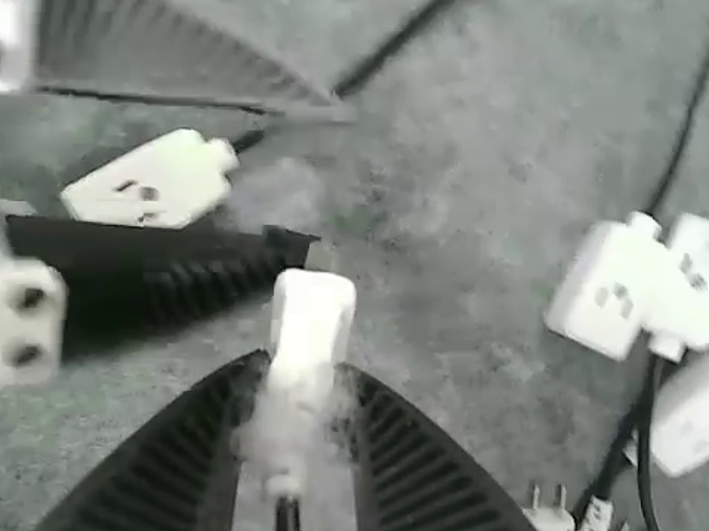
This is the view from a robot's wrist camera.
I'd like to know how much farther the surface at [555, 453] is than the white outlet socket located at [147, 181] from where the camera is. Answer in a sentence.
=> It's 6.3cm deeper.
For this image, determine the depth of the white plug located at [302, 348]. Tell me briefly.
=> Depth: 11.5cm.
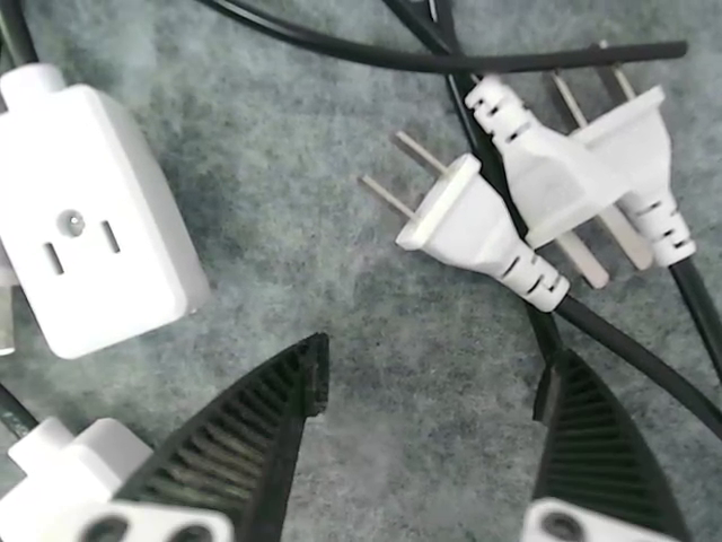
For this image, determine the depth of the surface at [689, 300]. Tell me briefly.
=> Depth: 12.3cm.
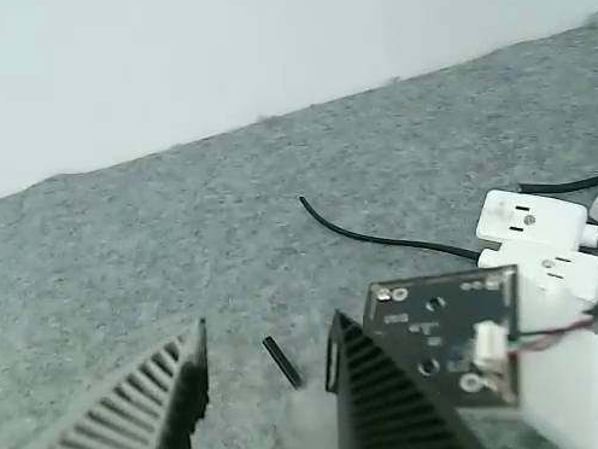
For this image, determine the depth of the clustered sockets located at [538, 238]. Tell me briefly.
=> Depth: 28.5cm.
